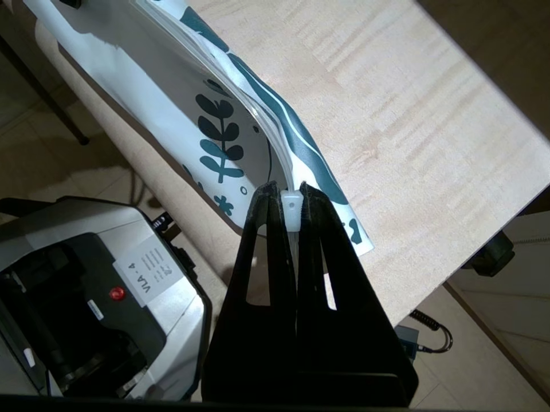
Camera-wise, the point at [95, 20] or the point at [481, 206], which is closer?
The point at [95, 20].
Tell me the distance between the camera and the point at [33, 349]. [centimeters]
41.0 cm.
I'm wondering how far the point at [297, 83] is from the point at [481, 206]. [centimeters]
13.6 cm.
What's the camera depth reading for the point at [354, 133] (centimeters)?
23.0 cm.
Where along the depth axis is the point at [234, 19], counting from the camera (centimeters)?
23.7 cm.
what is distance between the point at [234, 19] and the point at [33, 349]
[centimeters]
42.1 cm.
